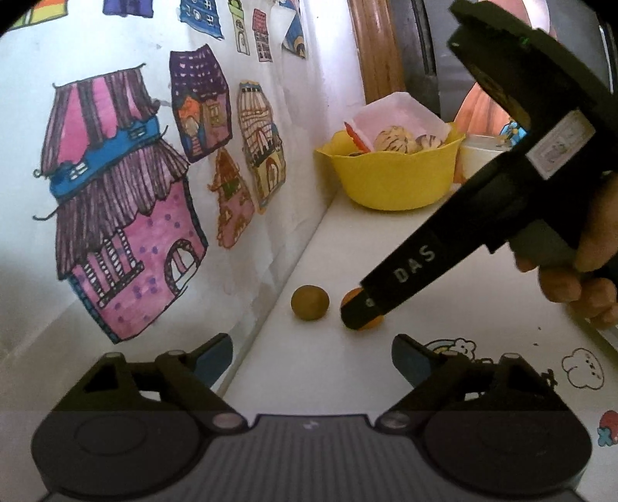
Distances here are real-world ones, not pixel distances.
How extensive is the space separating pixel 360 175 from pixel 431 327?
21.7 cm

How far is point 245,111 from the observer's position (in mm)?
186

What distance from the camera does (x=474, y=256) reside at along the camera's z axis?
0.27 m

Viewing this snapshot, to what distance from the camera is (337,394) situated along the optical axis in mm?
163

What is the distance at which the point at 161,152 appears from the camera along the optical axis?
0.361ft

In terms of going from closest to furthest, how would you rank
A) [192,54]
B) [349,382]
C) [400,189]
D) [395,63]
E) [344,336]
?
1. [192,54]
2. [349,382]
3. [344,336]
4. [400,189]
5. [395,63]

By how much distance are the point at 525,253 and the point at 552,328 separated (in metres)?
0.13

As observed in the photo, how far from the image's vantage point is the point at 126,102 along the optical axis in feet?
0.28

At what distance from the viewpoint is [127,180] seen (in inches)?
3.80

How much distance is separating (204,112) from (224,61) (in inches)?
2.10

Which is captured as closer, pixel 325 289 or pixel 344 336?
pixel 344 336

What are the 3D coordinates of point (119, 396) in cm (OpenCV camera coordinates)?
(-5.2, 3.5, 5.9)

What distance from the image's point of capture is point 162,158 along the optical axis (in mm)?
112

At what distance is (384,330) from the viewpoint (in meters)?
0.20

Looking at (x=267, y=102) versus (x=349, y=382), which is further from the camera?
(x=267, y=102)

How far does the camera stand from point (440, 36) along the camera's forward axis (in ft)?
1.54

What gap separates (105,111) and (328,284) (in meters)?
0.23

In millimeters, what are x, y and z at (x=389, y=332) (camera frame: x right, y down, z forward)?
(57, 48, 202)

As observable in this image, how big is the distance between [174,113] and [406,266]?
12.7cm

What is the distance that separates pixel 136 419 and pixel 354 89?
0.54m

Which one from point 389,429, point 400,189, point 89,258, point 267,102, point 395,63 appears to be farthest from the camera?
point 395,63

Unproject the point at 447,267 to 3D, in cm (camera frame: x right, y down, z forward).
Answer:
(5.1, 0.0, 9.8)

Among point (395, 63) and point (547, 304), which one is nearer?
point (547, 304)
